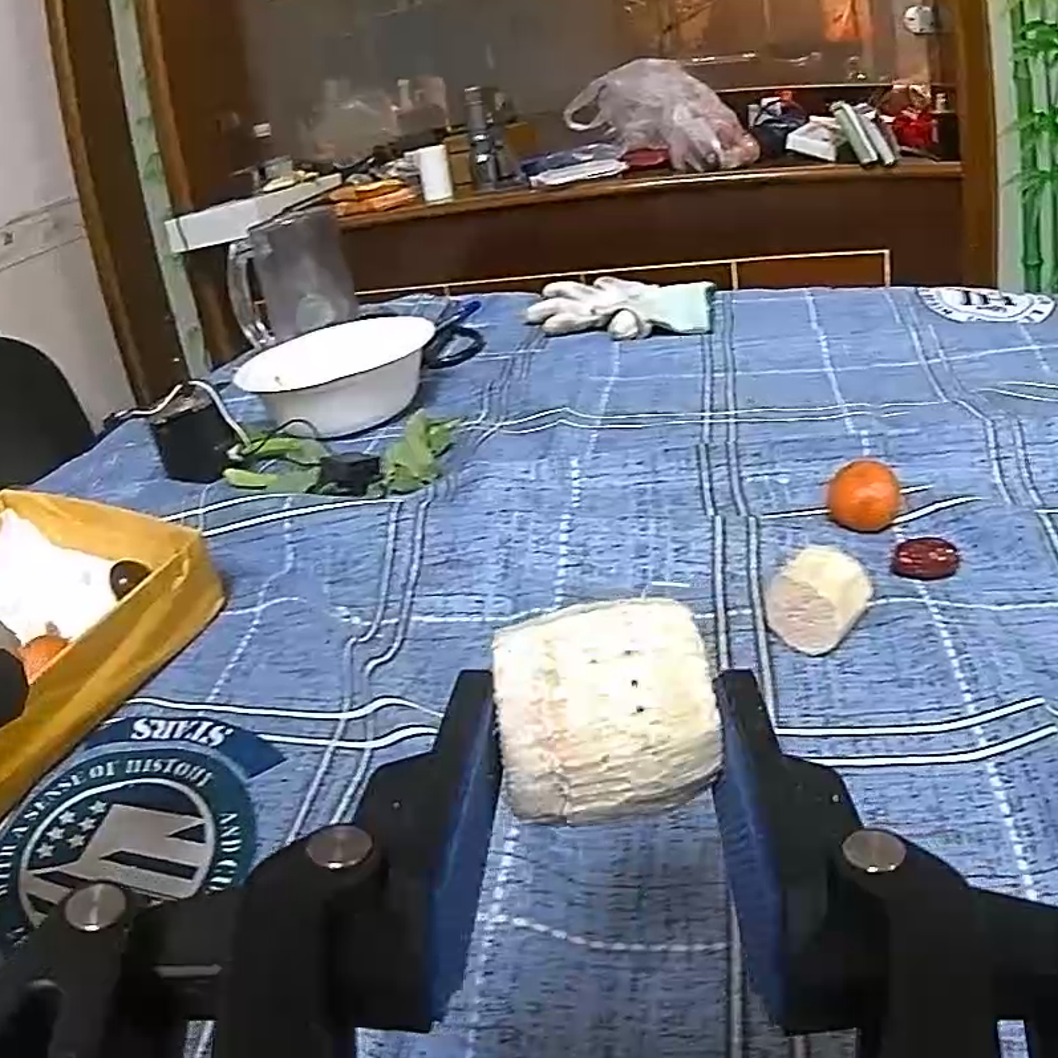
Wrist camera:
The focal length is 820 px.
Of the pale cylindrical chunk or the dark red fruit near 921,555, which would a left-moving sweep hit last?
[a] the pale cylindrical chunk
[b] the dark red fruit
a
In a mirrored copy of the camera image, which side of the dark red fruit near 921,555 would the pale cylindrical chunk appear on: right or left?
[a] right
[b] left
a
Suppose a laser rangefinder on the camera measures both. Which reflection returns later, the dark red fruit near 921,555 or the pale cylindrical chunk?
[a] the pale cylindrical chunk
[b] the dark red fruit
b
